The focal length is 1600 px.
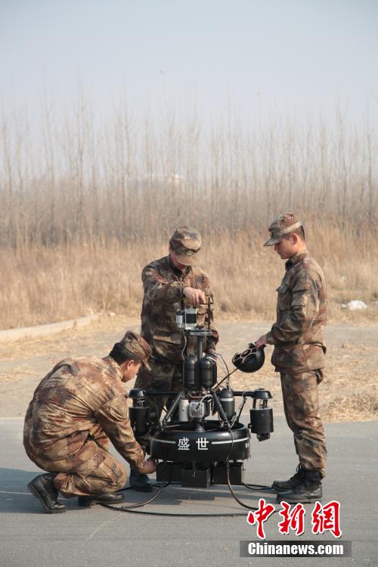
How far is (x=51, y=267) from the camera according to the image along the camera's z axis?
138 ft

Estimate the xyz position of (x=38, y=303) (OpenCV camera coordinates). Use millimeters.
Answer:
(-3363, 449, 35875)

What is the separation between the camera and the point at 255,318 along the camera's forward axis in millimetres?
35125

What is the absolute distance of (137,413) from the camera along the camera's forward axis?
1245 cm

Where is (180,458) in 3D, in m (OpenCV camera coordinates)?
(-0.06, 1.26, 11.55)

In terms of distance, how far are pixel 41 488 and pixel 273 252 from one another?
1281 inches

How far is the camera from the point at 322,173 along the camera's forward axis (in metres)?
53.7

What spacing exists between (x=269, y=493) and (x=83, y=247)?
3439 centimetres

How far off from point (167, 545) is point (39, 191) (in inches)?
1761

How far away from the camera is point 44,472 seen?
14.6 metres

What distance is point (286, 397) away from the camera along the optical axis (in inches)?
471

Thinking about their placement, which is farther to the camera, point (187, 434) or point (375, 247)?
point (375, 247)

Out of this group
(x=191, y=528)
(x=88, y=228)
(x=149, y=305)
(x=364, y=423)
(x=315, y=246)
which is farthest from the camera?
(x=88, y=228)

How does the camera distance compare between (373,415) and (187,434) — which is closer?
(187,434)

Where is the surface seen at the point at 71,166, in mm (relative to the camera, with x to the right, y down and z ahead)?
(-4018, -3992, 54719)

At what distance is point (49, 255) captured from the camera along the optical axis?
44844 millimetres

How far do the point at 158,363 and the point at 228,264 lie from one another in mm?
29623

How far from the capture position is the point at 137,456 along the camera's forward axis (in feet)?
39.1

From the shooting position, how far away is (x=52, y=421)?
1162 cm

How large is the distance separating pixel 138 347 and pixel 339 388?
10977 mm

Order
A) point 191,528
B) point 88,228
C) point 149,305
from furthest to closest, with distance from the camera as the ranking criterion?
point 88,228
point 149,305
point 191,528

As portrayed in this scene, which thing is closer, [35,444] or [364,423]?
[35,444]

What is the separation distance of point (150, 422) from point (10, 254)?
3270cm
